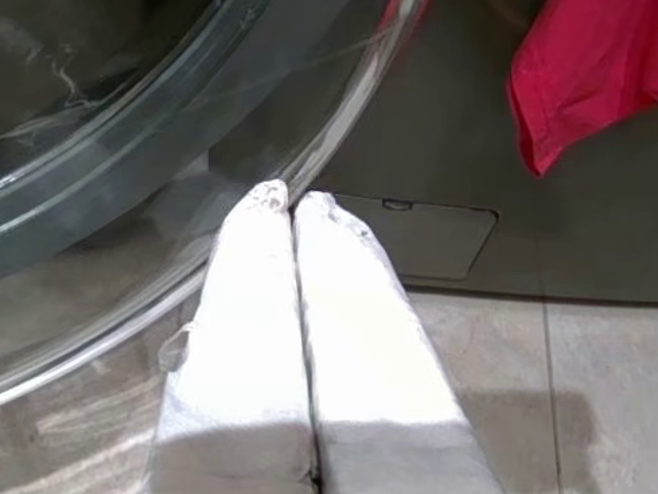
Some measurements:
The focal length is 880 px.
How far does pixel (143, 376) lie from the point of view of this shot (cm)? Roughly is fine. Around 75 cm.
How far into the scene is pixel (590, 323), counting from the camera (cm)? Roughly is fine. Depth: 84 cm.
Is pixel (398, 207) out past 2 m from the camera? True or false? False
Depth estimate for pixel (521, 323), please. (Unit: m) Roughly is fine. It's 0.83 m away.
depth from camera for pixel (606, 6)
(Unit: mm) Roughly 511 mm from the viewpoint.
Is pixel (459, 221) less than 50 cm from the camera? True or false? False
